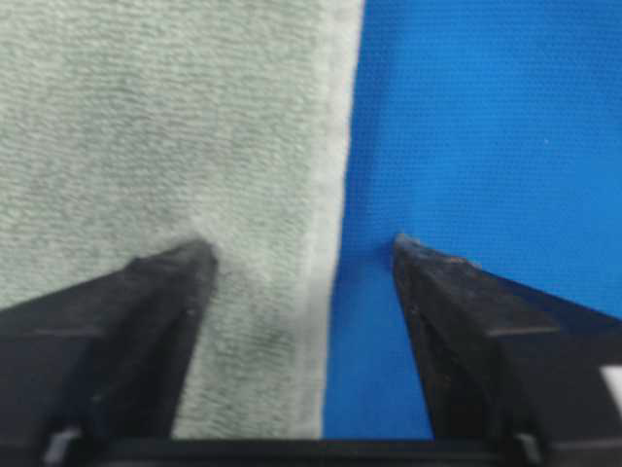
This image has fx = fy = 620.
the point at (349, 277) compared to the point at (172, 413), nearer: the point at (172, 413)
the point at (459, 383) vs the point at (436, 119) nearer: the point at (459, 383)
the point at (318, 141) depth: 6.0 inches
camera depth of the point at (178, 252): 5.6 inches
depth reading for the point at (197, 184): 6.0 inches
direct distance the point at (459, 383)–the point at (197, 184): 3.0 inches
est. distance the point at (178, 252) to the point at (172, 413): 1.4 inches
